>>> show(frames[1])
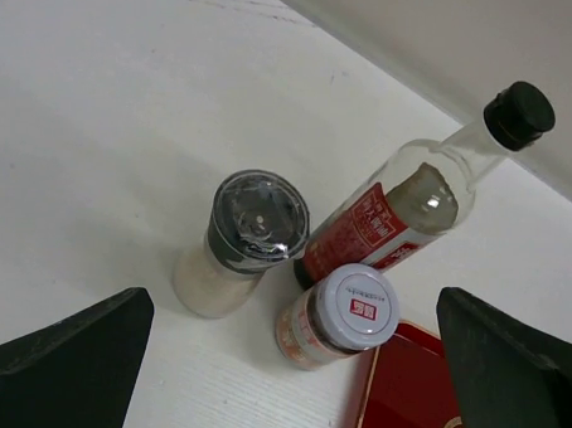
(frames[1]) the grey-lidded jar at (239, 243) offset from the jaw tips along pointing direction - 0.097 m
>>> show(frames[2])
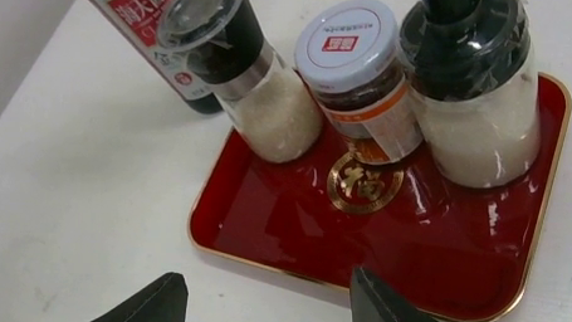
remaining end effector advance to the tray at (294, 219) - 0.150 m
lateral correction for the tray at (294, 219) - right
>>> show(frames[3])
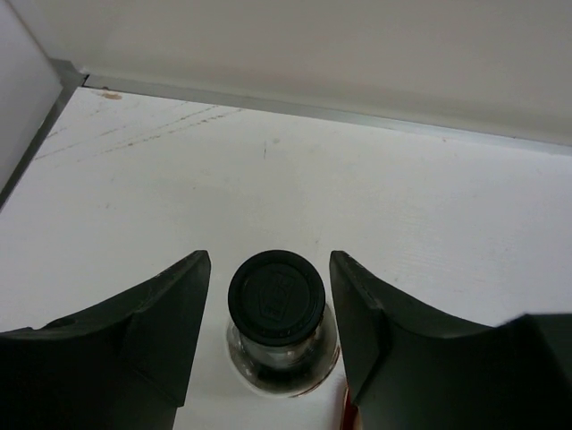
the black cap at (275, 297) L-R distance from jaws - 0.004 m right
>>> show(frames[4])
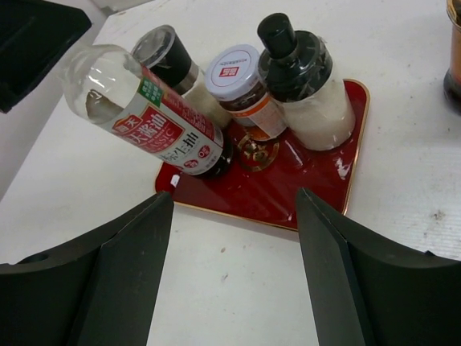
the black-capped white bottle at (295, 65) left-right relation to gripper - right
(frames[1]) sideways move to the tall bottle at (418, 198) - 0.073 m right
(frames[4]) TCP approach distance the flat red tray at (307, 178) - 0.107 m
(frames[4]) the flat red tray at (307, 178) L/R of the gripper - right
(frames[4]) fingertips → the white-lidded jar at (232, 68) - 0.184 m
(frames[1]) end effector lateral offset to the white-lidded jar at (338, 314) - 0.025 m right
